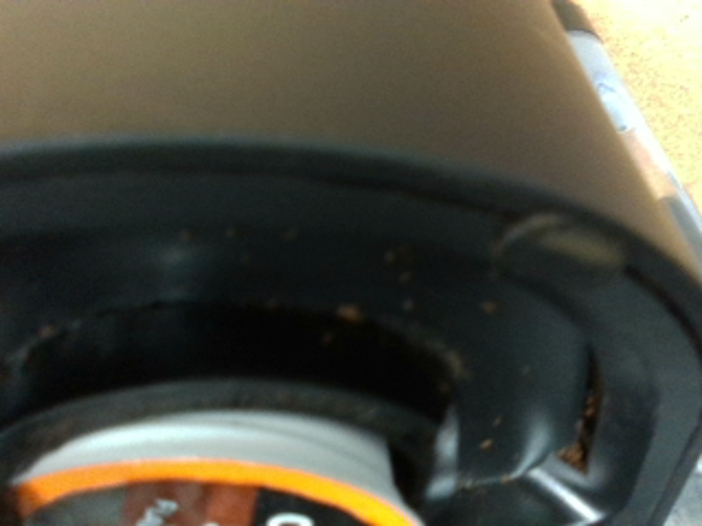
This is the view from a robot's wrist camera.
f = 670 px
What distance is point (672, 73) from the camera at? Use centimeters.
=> approximately 37.9 cm
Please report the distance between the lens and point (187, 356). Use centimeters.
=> approximately 6.4 cm
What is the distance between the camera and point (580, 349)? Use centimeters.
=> approximately 8.0 cm
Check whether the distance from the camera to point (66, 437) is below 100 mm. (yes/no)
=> yes
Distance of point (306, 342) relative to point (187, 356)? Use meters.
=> approximately 0.012 m
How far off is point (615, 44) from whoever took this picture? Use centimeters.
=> approximately 36.1 cm
